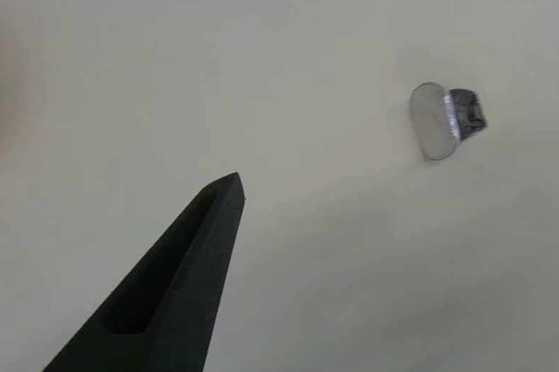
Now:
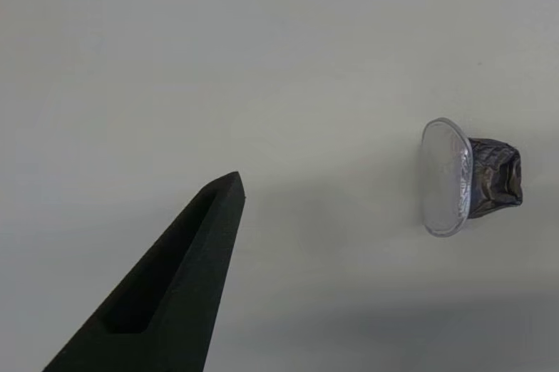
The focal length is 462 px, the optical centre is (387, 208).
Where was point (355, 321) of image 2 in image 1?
[399, 241]
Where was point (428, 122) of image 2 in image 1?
[415, 88]
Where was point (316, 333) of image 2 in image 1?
[374, 258]
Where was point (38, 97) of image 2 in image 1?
[117, 148]
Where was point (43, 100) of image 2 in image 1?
[122, 149]
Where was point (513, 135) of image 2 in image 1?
[468, 83]
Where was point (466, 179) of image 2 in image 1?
[451, 116]
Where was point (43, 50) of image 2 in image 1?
[114, 111]
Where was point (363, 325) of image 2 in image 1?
[405, 242]
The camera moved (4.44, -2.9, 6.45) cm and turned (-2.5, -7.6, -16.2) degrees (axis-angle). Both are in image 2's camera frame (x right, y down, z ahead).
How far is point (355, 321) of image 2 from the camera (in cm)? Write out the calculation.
In image 1: (399, 241)
Lens distortion: small
Without the rotation = (399, 241) rotated by (2.5, 7.6, 16.2) degrees = (453, 232)
Disparity in x = 453 − 355 = 98 px
Pixels from centre = 453 − 387 = 66 px
Depth = (focal length × move right − pixels from centre × move ahead) / disparity = (462 × 4.44 − 66 × 6.45) / 98 = (2051.28 − 425.7) / 98 = 1625.58 / 98 = 16.6 cm
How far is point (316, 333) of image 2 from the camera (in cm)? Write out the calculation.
In image 1: (374, 258)
Lens distortion: small
Without the rotation = (374, 258) rotated by (2.5, 7.6, 16.2) degrees = (424, 241)
Disparity in x = 424 − 316 = 108 px
Pixels from centre = 424 − 387 = 37 px
Depth = (focal length × move right − pixels from centre × move ahead) / disparity = (462 × 4.44 − 37 × 6.45) / 108 = (2051.28 − 238.65) / 108 = 1812.63 / 108 = 16.8 cm
